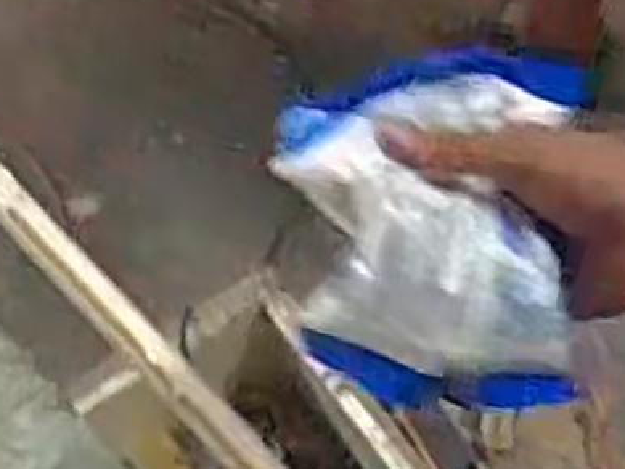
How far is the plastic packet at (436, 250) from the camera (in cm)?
53.9
